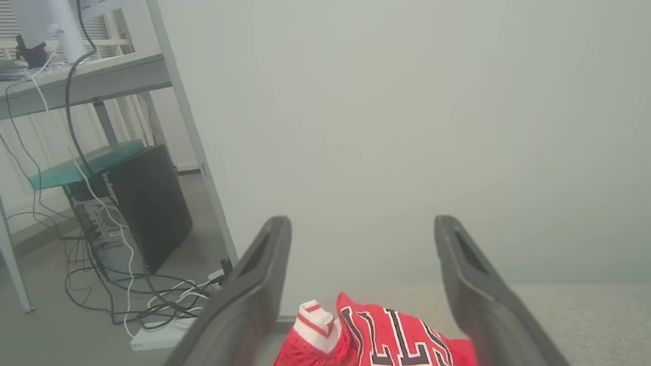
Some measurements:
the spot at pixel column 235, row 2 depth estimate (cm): 69.5
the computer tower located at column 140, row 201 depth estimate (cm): 153.9
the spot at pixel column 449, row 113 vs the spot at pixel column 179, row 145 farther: spot at pixel column 179, row 145
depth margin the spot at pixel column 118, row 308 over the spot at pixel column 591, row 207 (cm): 74.9
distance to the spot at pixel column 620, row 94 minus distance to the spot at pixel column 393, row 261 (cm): -25.1
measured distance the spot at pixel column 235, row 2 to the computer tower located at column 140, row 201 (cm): 109.0
